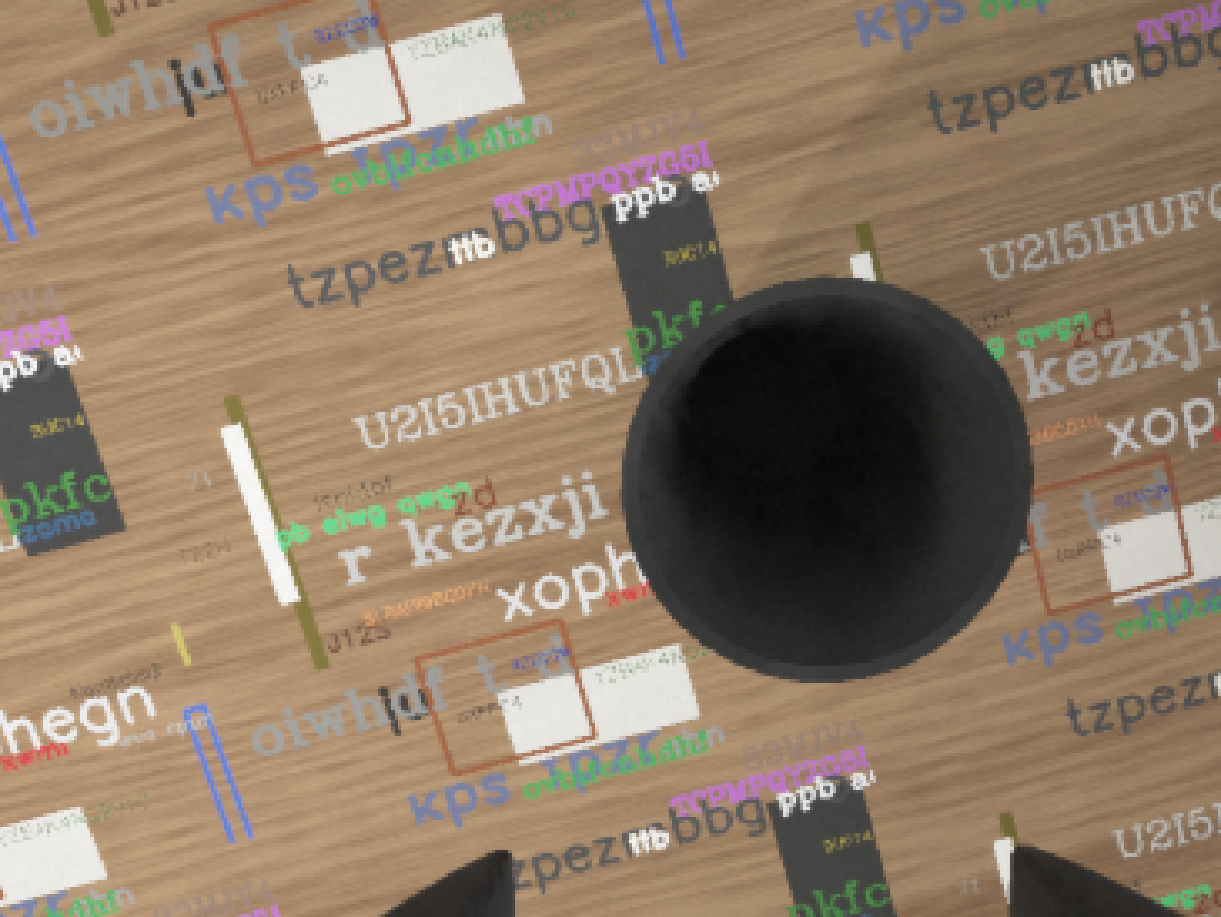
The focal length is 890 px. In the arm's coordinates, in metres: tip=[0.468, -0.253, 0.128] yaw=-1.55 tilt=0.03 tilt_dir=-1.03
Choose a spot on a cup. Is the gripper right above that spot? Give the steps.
Cup: pixel (827, 480)
Where the gripper would land: (718, 601)
Error right in the picture ≈ 0.028 m
Error up in the picture ≈ 0.041 m
Picture right, in the arm's axes = (cos(yaw), sin(yaw)) = (cos(-1.55), sin(-1.55)) = (0.021, -1.000)
Picture up, in the arm's axes = (-sin(yaw), cos(yaw)) = (1.000, 0.021)
Move = error right × picture right + error up × picture up = 0.028 × (0.021, -1.000) + 0.041 × (1.000, 0.021) = (0.042, -0.027) m
New position = tip + move = (0.468, -0.253) + (0.042, -0.027) = (0.510, -0.280) m
Length of the move = √(0.042² + (-0.027)²) = 0.050 m
Lined up (within 0.02 m)? 0.050 ≥ 0.02, so no
